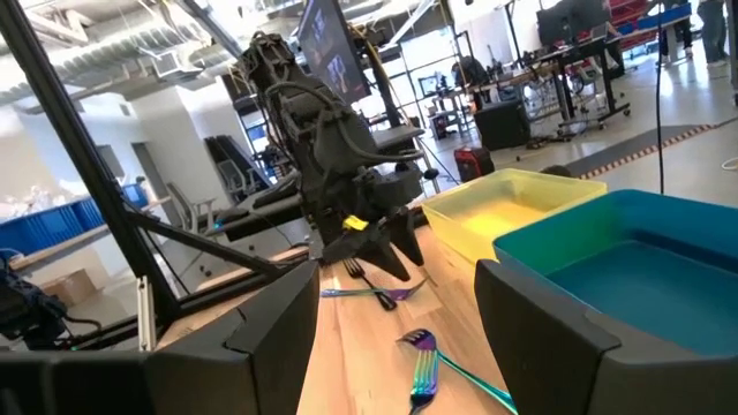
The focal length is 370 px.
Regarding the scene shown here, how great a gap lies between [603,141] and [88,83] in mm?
5710

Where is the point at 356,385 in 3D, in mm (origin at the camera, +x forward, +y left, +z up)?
(385, 11, -182)

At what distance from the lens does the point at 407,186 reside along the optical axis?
451 millimetres

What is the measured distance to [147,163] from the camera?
16.509ft

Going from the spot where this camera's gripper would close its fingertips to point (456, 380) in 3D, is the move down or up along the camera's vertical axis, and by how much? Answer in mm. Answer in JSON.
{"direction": "down", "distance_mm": 140}

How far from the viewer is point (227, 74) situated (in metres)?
5.132

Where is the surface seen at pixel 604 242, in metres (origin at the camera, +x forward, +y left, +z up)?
(0.455, -0.292, -0.040)

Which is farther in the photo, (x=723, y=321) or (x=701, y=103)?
(x=701, y=103)

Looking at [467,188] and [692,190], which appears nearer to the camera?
[467,188]

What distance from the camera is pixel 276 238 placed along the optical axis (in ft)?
4.111

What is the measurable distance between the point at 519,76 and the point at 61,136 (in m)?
4.488

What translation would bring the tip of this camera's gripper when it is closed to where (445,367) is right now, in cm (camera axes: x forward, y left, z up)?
(25.8, -6.7, -13.7)

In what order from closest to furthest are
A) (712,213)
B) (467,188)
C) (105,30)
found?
(712,213) → (467,188) → (105,30)

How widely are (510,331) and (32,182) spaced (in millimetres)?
4945

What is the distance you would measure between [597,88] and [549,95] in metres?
0.527

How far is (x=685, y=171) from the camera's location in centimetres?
240.1

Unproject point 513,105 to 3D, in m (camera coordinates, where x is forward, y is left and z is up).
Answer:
(4.211, -1.660, 1.182)

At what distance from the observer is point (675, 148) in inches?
110.33

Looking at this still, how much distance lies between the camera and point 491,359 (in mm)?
357

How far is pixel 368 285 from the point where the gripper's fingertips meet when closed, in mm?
494

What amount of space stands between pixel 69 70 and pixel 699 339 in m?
5.304

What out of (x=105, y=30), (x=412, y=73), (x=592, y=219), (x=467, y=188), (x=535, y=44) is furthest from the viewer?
(x=412, y=73)

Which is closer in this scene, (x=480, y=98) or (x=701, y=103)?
(x=701, y=103)

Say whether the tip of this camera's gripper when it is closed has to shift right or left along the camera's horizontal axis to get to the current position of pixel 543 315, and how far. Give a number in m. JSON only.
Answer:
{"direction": "right", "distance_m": 0.024}

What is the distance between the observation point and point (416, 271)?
58.4cm

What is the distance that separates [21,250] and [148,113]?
3.667 metres

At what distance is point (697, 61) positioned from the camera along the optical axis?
4808 mm
